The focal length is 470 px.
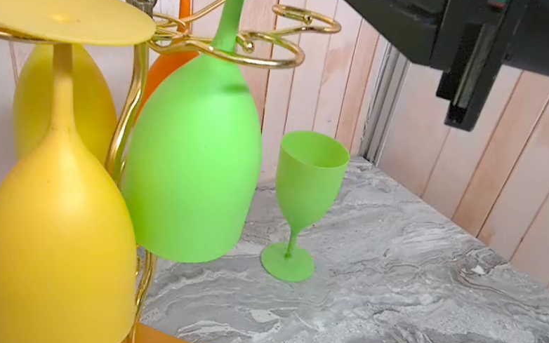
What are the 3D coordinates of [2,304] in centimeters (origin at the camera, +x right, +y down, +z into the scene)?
(-12.7, 5.9, 21.7)

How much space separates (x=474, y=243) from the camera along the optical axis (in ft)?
2.421

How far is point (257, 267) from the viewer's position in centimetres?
60.6

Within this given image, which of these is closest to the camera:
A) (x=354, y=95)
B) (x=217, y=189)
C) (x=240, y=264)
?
(x=217, y=189)

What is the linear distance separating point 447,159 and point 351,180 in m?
0.176

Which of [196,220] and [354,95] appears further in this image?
[354,95]

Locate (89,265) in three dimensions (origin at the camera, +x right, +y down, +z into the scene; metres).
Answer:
(-0.088, 0.043, 0.223)

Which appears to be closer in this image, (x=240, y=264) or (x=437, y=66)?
(x=437, y=66)

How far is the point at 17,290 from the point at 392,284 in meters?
0.505

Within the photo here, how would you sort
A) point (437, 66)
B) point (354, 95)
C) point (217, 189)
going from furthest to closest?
point (354, 95)
point (217, 189)
point (437, 66)

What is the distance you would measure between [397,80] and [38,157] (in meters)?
0.749

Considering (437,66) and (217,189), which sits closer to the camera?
(437,66)

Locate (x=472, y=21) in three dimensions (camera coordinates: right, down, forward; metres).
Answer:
(0.072, -0.050, 0.179)

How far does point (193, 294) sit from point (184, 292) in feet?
0.034

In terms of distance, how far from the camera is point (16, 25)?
18.5 cm

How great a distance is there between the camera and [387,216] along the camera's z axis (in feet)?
2.482

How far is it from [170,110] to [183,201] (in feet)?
0.146

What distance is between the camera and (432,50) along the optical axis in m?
0.193

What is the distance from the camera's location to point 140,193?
0.852 feet

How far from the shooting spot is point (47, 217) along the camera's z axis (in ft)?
0.691

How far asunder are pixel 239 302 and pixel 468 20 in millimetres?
438

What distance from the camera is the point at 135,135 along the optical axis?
265 millimetres

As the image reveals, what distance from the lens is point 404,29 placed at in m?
0.195
